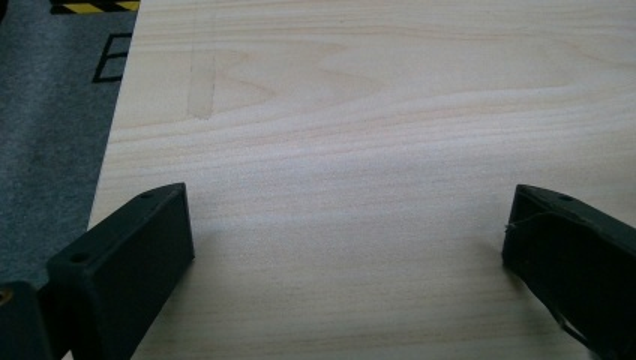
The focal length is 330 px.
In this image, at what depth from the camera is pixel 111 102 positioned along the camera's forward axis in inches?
39.36

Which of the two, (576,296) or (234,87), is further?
(234,87)

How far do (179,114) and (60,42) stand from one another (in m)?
1.382

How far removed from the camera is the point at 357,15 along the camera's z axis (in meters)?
0.144

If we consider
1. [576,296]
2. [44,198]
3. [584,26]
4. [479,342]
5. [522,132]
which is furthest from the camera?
[44,198]

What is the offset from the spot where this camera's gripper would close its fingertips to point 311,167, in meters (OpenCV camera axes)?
(-0.012, -0.012, -0.002)

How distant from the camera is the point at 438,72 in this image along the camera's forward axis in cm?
12.9

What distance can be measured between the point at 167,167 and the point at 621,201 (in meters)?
0.150

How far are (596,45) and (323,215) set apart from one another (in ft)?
0.445

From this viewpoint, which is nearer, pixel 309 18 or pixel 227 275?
pixel 227 275

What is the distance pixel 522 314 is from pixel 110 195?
13.2 centimetres

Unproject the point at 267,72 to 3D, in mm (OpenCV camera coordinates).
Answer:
(-20, -43, 130)

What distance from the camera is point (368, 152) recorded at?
0.113m

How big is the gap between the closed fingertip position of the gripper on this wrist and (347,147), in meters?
0.019

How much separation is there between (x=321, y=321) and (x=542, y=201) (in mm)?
64

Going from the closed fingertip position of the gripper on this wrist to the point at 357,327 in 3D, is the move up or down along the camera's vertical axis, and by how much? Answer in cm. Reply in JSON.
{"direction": "down", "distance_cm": 3.4}

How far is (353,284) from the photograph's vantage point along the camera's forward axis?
3.74 inches

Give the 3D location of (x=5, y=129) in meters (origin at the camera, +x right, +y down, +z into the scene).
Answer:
(-0.931, -0.151, 0.962)

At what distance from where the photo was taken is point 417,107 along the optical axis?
12.2cm

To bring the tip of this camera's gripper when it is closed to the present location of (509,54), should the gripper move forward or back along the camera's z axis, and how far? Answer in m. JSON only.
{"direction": "forward", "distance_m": 0.019}

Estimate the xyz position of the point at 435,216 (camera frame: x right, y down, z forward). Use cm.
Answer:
(3.7, 1.2, 10.3)

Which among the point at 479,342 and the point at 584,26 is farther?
the point at 584,26

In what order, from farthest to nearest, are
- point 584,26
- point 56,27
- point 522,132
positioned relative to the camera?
point 56,27 → point 584,26 → point 522,132

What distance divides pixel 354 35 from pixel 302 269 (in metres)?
0.100

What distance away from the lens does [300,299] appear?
94mm

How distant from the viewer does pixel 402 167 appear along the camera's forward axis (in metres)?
0.111

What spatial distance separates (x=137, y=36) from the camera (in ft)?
0.462
